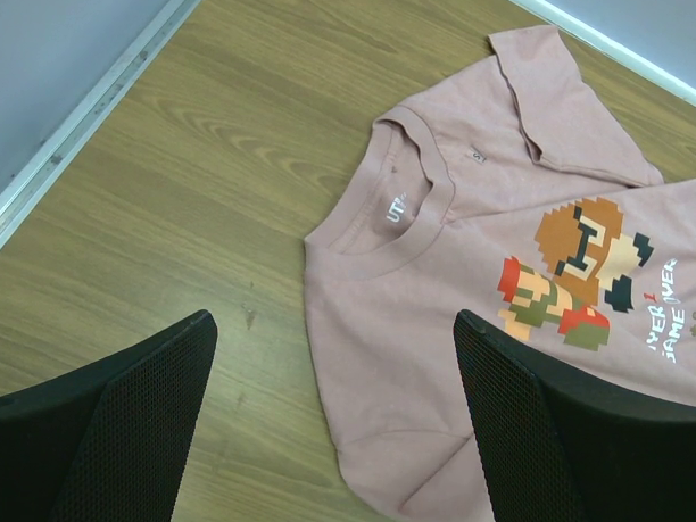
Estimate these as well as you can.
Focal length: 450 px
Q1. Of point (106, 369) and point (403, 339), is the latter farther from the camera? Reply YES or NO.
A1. YES

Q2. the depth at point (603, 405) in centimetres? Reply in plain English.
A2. It's about 7.1 centimetres away.

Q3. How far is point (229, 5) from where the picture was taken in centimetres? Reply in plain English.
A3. 40.5 centimetres or so.

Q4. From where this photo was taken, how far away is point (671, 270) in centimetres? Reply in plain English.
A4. Roughly 42.4 centimetres.

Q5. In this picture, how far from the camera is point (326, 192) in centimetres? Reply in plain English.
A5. 36.9 centimetres, roughly.

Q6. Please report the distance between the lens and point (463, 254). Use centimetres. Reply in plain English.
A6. The camera is 35.3 centimetres from point (463, 254).

